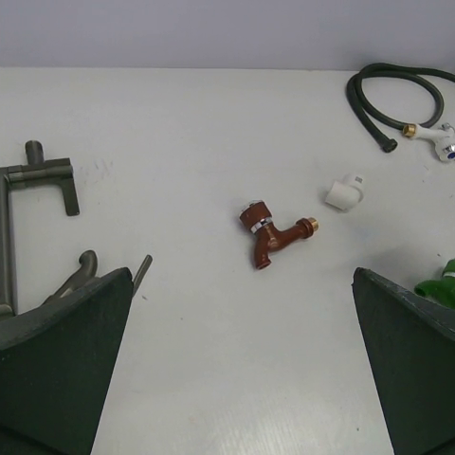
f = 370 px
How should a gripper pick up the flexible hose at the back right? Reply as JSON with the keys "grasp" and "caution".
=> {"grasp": "close gently around one section of the hose", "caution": "lift slowly, since the loops may swing and drag the attached white fitting"}
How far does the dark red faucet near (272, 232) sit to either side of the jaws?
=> 3 centimeters to the right
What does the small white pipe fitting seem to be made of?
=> It seems to be made of plastic.
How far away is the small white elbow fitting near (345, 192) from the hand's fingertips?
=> 41 centimeters
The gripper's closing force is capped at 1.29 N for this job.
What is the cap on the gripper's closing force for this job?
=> 1.29 N
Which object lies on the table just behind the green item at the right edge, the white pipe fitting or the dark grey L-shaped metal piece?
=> The white pipe fitting lies behind the green item, on the right side of the table.
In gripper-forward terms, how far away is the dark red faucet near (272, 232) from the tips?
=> 21 centimeters
